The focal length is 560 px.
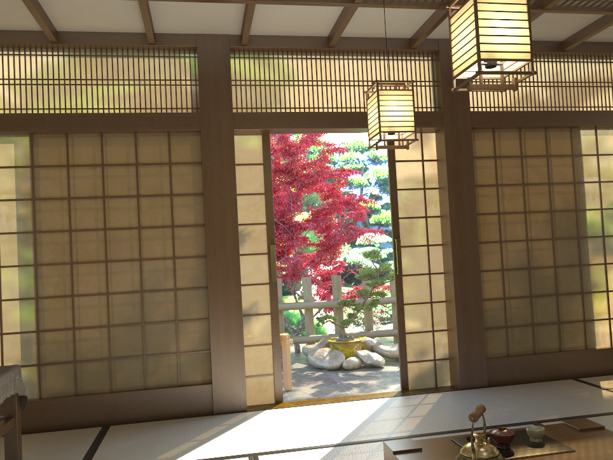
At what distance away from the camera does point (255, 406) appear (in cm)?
454

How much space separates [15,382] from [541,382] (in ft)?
13.3

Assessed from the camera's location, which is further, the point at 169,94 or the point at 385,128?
the point at 169,94

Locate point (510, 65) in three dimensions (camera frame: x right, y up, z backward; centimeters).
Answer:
(81, 65, -223)

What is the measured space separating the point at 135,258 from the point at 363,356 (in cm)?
301

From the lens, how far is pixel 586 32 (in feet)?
15.6

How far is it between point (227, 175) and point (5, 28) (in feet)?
6.42

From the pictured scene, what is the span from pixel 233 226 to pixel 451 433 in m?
2.19

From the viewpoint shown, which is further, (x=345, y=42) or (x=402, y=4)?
(x=345, y=42)

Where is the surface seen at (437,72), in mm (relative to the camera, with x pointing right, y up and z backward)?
(1140, 1363, -4907)

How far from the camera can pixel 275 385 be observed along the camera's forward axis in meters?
4.64

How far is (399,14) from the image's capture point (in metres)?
4.33

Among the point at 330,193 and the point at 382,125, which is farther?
the point at 330,193

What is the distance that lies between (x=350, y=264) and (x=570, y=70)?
6.56m

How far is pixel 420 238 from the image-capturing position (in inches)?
195

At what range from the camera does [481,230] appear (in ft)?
16.2

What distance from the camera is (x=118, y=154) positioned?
442cm

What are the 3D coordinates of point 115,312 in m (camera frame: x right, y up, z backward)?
(-1.48, -0.64, -4.35)

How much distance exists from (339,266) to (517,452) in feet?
21.3

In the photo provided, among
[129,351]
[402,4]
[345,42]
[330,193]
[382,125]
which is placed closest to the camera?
[382,125]

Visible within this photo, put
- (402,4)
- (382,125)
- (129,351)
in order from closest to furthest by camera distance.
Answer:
(382,125), (402,4), (129,351)

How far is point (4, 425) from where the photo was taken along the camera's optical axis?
130 inches

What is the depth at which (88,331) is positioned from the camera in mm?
4308
